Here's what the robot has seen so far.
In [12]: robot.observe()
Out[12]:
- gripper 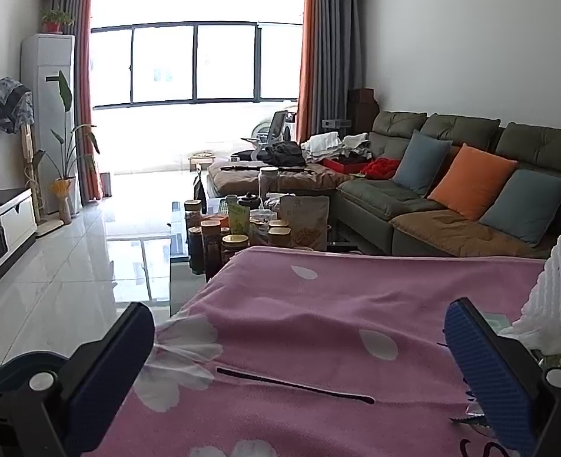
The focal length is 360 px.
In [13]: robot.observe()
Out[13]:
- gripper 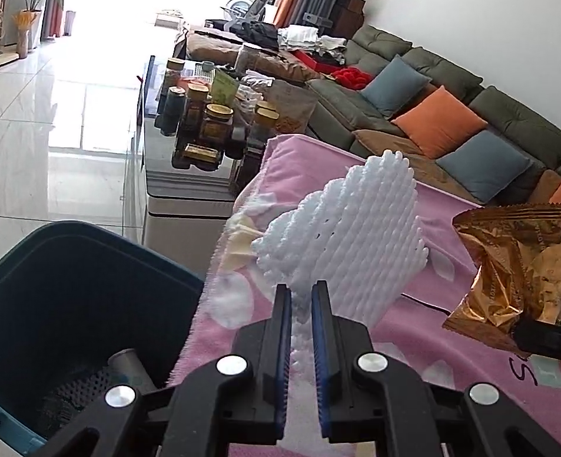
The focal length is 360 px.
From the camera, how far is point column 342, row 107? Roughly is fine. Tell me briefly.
Somewhere near 7 ft.
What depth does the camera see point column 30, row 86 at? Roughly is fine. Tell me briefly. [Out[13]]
Depth: 6 ft.
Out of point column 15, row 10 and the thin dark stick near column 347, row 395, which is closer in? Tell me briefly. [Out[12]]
The thin dark stick near column 347, row 395, I think.
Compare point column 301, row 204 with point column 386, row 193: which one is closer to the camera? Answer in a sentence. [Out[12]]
It's point column 301, row 204.
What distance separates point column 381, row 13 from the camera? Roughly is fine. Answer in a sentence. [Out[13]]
I'd say 10 ft.
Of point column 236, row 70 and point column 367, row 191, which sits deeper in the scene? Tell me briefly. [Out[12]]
Point column 236, row 70, by depth.
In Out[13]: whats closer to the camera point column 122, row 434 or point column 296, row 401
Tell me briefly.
Looks like point column 122, row 434.
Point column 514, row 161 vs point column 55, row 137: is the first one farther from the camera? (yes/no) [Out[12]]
No
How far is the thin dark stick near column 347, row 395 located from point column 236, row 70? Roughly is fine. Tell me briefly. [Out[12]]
Close to 17 ft.
